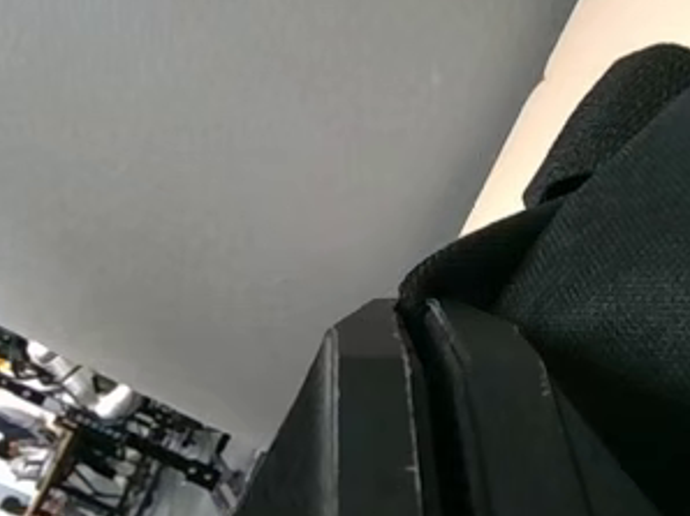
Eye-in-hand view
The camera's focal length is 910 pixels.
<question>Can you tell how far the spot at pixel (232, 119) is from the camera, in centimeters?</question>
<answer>70.2 centimeters</answer>
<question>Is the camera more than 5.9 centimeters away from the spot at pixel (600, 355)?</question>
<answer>yep</answer>
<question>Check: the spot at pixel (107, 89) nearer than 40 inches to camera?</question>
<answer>yep</answer>
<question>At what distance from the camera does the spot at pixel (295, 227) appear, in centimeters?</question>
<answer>72.1 centimeters</answer>
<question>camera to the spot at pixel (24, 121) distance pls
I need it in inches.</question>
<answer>26.7 inches</answer>
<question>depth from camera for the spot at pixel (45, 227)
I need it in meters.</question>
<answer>0.694 meters</answer>
